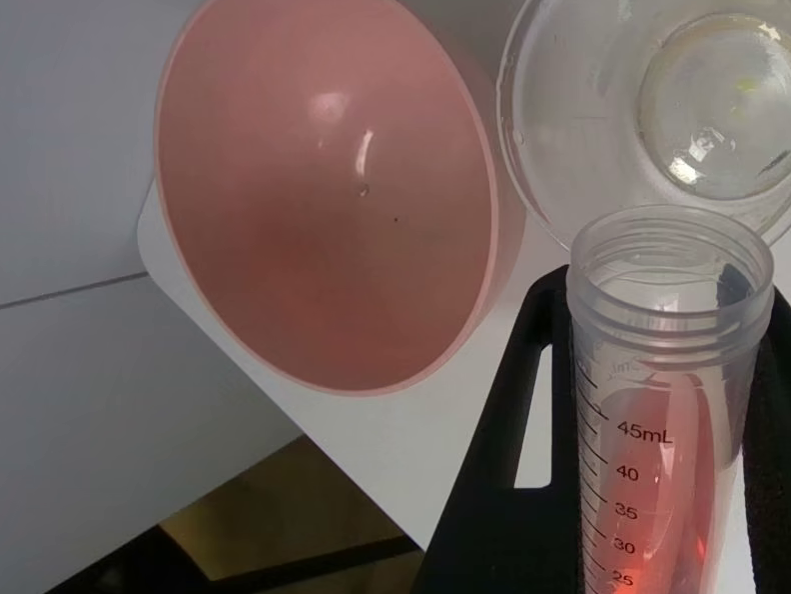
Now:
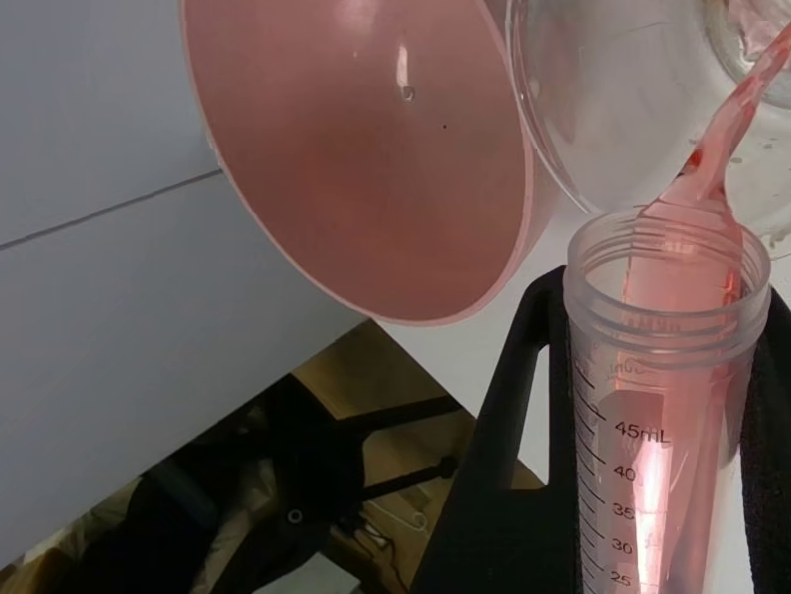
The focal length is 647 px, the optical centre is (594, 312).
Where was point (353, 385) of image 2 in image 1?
[233, 547]
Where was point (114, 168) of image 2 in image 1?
[34, 254]
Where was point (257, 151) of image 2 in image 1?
[209, 227]
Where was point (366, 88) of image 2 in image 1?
[323, 180]
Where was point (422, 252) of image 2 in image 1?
[367, 331]
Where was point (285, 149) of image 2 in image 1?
[237, 228]
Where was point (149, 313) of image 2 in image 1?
[28, 424]
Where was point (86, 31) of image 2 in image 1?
[43, 114]
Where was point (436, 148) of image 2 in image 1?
[386, 238]
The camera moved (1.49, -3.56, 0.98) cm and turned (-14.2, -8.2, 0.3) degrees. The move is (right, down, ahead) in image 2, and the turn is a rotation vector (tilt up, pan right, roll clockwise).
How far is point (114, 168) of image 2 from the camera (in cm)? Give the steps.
Match in image 1: (34, 254)
Lens distortion: too large to triangulate
Depth ≈ 33.3 cm
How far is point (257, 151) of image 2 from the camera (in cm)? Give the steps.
Match in image 1: (209, 227)
Lens distortion: small
With the camera's turn undone = (209, 227) rotated by (14.2, 8.2, -0.3) degrees = (305, 69)
Disparity in y = 69 - 151 = -82 px
Pixels from centre = 69 - 312 = -243 px
Depth = (focal length × move down - pixels from centre × move ahead) / disparity = (647 × (-3.56) - (-243) × 0.98) / (-82) = (-2303.32 - (-238.14)) / (-82) = -2065.18 / (-82) = 25.2 cm
